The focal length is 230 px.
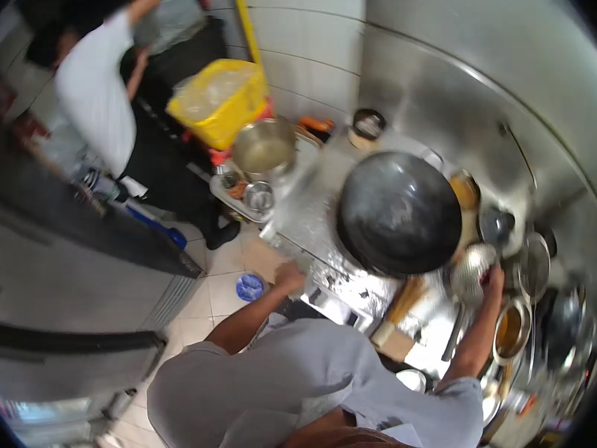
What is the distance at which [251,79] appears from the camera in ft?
2.728

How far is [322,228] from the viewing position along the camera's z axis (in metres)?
0.859

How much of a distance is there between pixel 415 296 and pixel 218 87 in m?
1.133

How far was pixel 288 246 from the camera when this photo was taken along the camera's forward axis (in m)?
0.852

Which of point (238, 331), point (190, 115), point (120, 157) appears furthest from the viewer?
point (190, 115)

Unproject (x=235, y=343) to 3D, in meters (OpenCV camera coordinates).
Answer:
(-0.129, 0.251, 0.420)

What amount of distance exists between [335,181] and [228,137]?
1.701ft

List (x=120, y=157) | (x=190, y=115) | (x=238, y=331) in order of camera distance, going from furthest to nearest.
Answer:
(x=190, y=115)
(x=120, y=157)
(x=238, y=331)

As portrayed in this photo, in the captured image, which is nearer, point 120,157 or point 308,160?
point 120,157

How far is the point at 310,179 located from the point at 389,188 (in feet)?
1.128

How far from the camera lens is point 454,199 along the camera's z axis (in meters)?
0.729

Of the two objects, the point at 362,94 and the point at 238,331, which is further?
the point at 362,94

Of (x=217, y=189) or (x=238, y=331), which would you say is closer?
(x=238, y=331)

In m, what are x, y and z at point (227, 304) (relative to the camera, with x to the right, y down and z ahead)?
(-0.489, 0.565, 1.470)

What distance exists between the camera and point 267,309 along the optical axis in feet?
1.731

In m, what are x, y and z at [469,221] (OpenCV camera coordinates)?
(0.715, 0.001, 0.762)

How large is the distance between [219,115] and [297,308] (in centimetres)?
119.6

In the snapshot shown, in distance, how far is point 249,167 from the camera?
3.263 ft

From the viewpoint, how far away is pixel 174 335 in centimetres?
131.0

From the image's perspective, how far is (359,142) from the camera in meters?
0.909

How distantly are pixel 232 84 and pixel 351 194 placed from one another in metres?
0.667

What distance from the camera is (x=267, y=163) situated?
98.8cm

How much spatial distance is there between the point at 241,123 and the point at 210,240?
36.52 inches
